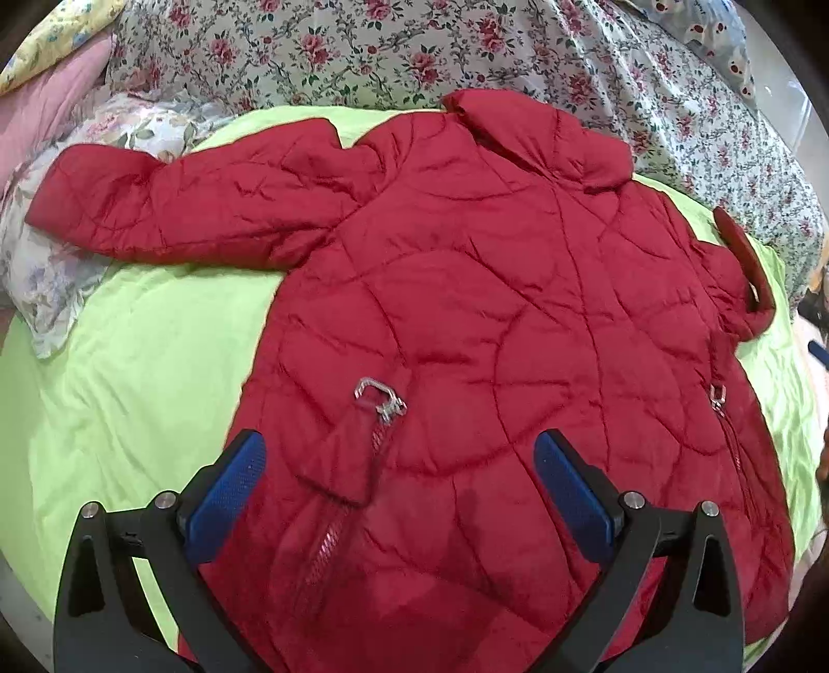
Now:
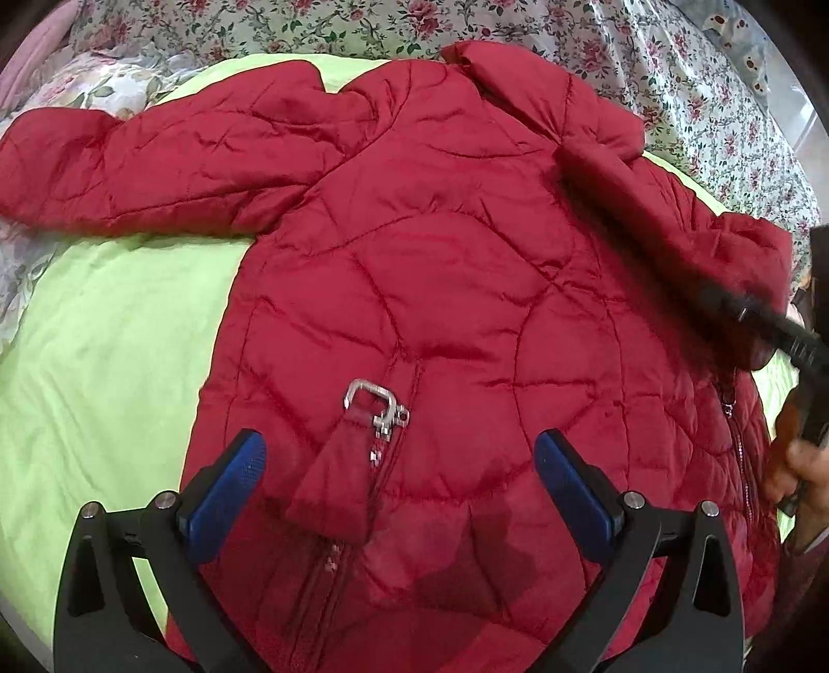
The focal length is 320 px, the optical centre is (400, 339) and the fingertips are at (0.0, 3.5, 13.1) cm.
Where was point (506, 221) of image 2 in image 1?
[491, 254]
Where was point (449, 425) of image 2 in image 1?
[438, 415]
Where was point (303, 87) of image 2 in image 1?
[323, 145]
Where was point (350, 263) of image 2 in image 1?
[362, 290]
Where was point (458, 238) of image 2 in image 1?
[450, 269]
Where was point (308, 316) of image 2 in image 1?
[329, 331]
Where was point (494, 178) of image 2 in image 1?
[484, 217]
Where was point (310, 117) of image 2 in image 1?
[329, 171]
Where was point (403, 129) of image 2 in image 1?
[407, 179]
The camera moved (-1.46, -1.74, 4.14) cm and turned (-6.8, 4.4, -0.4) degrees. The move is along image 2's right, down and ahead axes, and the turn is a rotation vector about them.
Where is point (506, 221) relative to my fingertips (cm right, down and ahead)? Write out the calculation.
Same point in image 1: (491, 254)
Lens distortion: too large to triangulate
Depth by eye ≈ 18.7 cm
Right of the camera ≈ 6.8 cm
Down from the camera ≈ -7.5 cm
From the fingertips = (right, down, depth) - fingertips = (6.8, -7.5, 18.7) - (0.0, 3.5, 13.1) = (6.8, -11.0, 5.6) cm
Between the fingers? no
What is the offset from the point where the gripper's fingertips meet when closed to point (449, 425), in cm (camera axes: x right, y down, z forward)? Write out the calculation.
Same point in image 1: (438, 415)
Lens distortion: small
Without the rotation = (438, 415) rotated by (6.8, -4.4, 0.4) degrees = (412, 376)
Shift in y = 376 - 425 = -49 px
Pixels from centre = 376 - 339 = 37 px
Depth = (focal length × move down - pixels from centre × move ahead) / shift = (320 × (-1.74) - 37 × 4.14) / (-49) = (-556.8 - 153.18) / (-49) = -709.98 / (-49) = 14.5 cm
Right of the camera = (x - centre x) × depth / focal length = (449 - 400) × 14.5 / 320 = 2.2 cm
Down from the camera = (y - centre y) × depth / focal length = (425 - 339) × 14.5 / 320 = 3.9 cm
From the fingertips = (right, down, depth) - fingertips = (2.2, 3.9, 14.5) - (0.0, 3.5, 13.1) = (2.2, 0.4, 1.4) cm
Between the fingers? maybe
